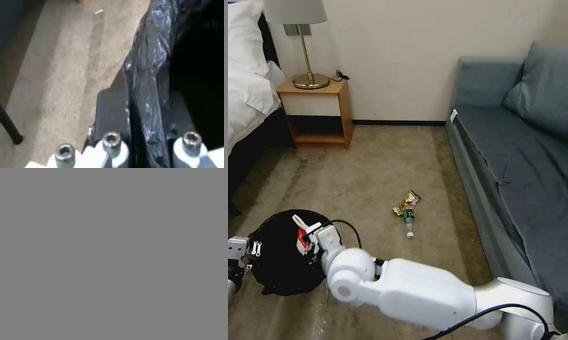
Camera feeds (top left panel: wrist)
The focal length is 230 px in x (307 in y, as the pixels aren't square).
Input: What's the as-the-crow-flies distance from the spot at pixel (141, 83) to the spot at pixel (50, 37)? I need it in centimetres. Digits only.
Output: 100.6
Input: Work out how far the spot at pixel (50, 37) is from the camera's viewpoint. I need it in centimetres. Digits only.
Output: 105.4
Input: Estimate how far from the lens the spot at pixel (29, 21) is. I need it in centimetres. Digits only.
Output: 121.1
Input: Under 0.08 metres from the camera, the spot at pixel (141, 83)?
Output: No.
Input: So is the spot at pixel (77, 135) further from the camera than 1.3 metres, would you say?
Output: No.
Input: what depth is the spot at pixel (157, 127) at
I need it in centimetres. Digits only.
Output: 9.3
